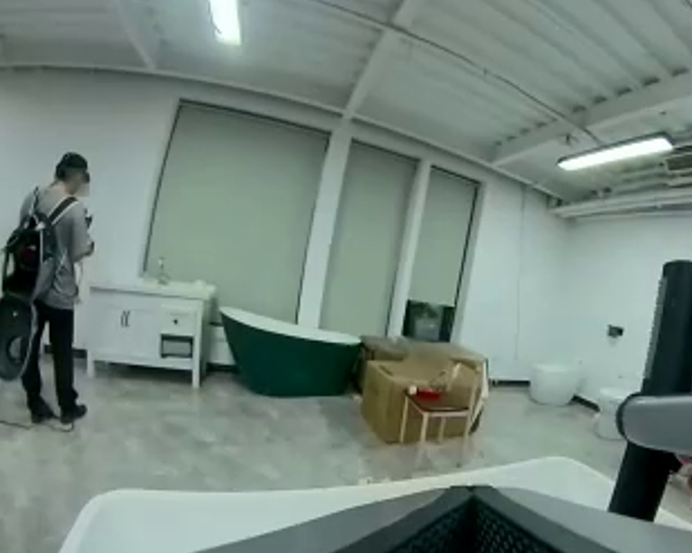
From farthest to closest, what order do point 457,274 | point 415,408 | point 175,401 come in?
point 457,274, point 175,401, point 415,408

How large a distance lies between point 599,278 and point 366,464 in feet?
11.94

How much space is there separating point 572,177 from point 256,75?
370.1cm

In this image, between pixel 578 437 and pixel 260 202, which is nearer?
pixel 578 437

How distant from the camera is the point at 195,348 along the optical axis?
2993 millimetres

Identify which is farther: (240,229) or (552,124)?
(240,229)

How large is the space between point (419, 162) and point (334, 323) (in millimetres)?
2074

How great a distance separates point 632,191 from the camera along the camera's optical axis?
289.3 cm

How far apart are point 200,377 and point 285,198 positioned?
1.94 metres

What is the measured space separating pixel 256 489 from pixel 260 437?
60.5 centimetres

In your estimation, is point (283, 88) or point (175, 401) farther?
point (283, 88)

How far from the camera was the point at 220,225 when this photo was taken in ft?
11.83

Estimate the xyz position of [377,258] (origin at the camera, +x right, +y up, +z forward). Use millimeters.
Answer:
(341, 204, 3888)

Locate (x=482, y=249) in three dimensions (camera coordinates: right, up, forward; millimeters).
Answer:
(1651, 365, 3990)

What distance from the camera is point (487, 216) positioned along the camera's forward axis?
3.99 metres

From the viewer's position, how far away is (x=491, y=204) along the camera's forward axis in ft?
13.09

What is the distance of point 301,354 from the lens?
9.758 feet

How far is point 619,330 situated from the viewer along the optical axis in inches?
122.09

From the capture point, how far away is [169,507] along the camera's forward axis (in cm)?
72.0

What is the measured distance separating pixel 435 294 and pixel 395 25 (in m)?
2.89

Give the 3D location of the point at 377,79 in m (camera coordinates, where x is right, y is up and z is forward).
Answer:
(0.198, 1.831, 3.042)

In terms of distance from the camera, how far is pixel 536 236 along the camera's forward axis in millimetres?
4120

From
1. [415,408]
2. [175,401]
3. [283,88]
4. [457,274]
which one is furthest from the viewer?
[457,274]
